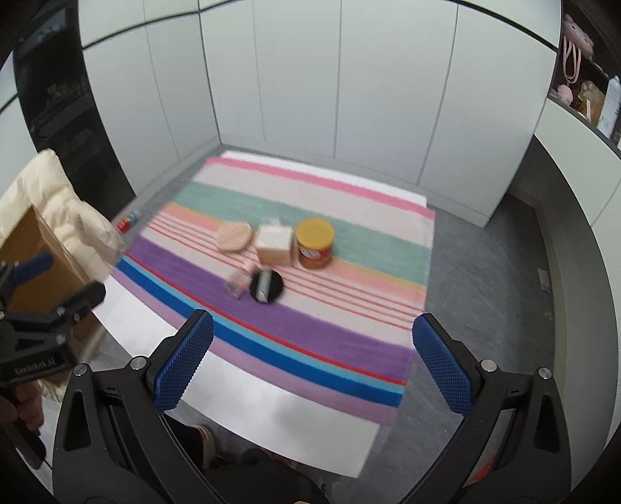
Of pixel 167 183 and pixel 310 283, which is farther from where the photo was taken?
pixel 167 183

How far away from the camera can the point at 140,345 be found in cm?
28.8

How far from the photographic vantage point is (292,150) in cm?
136.3

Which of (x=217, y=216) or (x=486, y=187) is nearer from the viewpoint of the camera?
(x=217, y=216)

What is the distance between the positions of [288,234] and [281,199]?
15.2 cm

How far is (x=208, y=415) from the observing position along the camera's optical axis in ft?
0.777

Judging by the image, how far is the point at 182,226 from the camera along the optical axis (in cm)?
44.5

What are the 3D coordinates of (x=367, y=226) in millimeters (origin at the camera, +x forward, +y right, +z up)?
(444, 106, 34)

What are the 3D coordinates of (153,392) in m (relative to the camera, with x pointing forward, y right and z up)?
(0.054, -0.051, -0.048)

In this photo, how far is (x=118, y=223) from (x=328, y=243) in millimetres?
1336

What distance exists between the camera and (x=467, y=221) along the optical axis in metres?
1.090

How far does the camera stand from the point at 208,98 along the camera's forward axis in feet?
4.193

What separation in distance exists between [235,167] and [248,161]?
39 mm

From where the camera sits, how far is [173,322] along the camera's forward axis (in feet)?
1.044

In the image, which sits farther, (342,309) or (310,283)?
(310,283)

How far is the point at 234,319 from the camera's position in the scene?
328mm

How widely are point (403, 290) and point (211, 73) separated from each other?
161.7 cm
